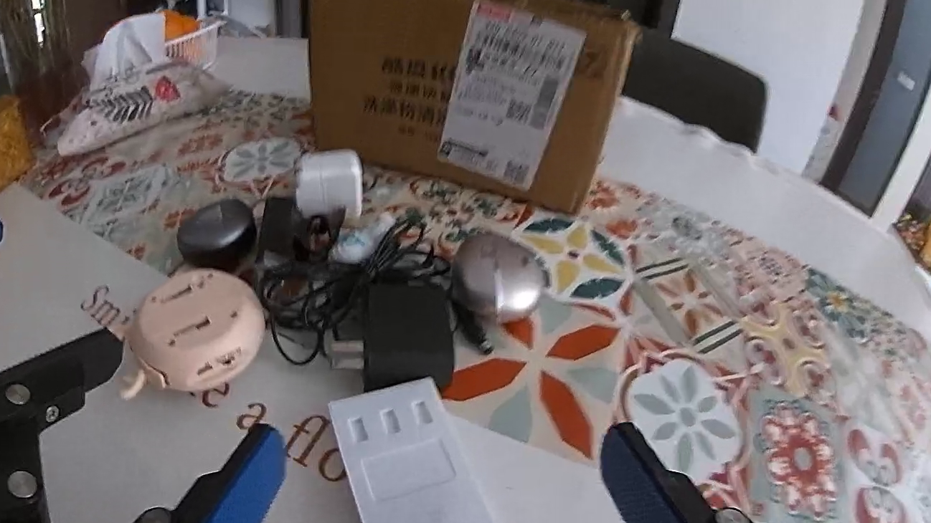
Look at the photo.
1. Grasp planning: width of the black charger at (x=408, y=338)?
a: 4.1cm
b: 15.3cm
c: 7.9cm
a
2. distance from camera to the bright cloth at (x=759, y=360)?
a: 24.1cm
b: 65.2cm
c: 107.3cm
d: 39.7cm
a
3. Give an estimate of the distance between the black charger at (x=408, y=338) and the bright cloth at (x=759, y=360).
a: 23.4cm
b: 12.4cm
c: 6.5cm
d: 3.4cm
a
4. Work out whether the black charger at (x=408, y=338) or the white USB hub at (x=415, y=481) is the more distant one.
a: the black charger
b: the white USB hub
a
